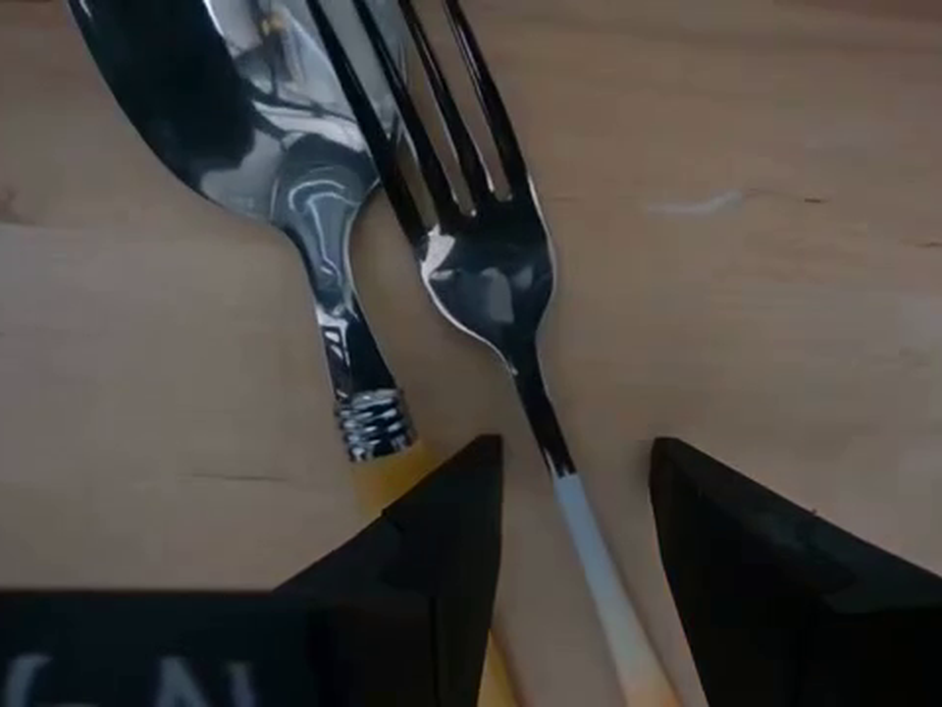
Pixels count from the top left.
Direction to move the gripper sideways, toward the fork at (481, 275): left.
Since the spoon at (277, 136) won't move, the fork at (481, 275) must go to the left in the image to meet it.
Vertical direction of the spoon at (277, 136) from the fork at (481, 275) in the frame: up
